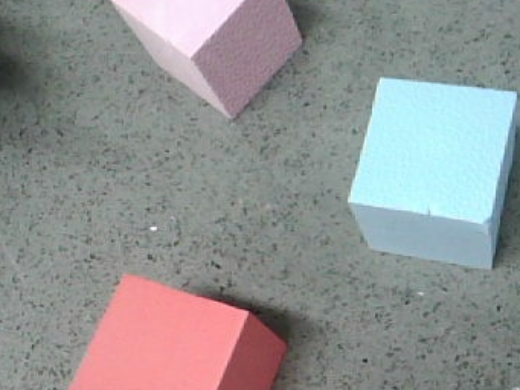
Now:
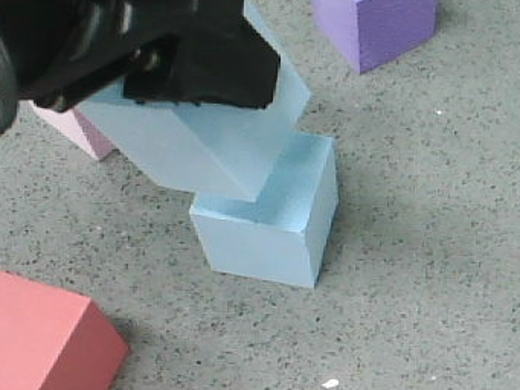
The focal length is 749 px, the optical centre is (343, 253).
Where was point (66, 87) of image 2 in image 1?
moved
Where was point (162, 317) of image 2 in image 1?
[319, 307]
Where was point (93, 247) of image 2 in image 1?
[237, 224]
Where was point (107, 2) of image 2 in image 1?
moved
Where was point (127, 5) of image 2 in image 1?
moved
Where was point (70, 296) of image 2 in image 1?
[225, 310]
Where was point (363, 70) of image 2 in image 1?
out of view
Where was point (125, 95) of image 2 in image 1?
moved
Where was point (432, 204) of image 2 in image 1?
out of view
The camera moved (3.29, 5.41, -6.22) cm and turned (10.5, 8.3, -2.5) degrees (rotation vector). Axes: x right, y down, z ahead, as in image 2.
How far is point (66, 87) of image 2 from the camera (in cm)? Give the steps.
Same point in image 1: it moved, so can't triangulate
Estimated depth ~ 24.7 cm
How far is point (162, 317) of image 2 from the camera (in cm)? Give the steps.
Same point in image 1: (319, 307)
Lens distortion: small
With the camera's turn undone = (319, 307) rotated by (-10.5, -8.3, 2.5) degrees = (201, 447)
Disparity in y = 447 - 317 = 130 px
Pixels from centre = 447 - 253 = 194 px
Depth = (focal length * move down - pixels from centre * move ahead) / disparity = (749 * 5.41 - 194 * (-6.22)) / 130 = (4052.09 - (-1206.68)) / 130 = 5258.77 / 130 = 40.5 cm
